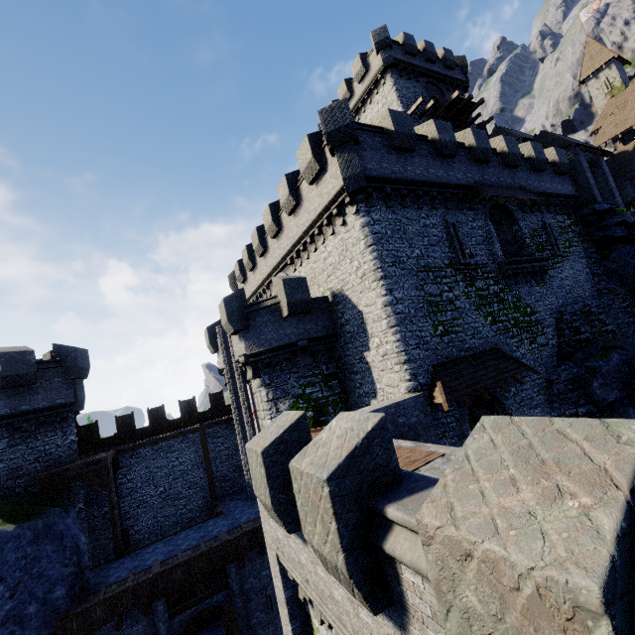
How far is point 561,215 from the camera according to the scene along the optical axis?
71.6 feet

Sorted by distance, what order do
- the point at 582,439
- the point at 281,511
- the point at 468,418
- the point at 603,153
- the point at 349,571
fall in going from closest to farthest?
1. the point at 582,439
2. the point at 349,571
3. the point at 281,511
4. the point at 468,418
5. the point at 603,153

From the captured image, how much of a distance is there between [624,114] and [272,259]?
43.9 m

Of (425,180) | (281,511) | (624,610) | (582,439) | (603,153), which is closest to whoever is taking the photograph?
(624,610)

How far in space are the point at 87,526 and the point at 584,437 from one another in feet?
81.5

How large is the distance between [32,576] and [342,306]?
16.9 m

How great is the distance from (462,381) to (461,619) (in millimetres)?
11678

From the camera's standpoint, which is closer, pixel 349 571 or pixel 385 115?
pixel 349 571

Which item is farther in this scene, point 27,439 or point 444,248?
point 27,439

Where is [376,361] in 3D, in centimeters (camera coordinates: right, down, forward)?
(265, 198, 1427)

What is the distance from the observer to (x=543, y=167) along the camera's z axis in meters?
20.8

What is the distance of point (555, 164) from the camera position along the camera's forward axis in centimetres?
2194

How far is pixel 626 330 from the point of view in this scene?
806 inches

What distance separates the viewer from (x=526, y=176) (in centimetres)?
2014

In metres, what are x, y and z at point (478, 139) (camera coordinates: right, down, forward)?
(8.95, -9.89, 17.62)

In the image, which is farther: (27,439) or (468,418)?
(27,439)

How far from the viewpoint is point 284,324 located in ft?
52.7

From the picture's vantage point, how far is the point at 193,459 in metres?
21.6

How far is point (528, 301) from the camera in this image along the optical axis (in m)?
17.5

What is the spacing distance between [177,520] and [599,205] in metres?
35.8

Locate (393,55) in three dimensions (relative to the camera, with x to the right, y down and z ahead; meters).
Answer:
(6.39, -22.08, 26.72)

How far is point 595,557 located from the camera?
68.1 inches

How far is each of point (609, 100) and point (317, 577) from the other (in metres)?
58.1
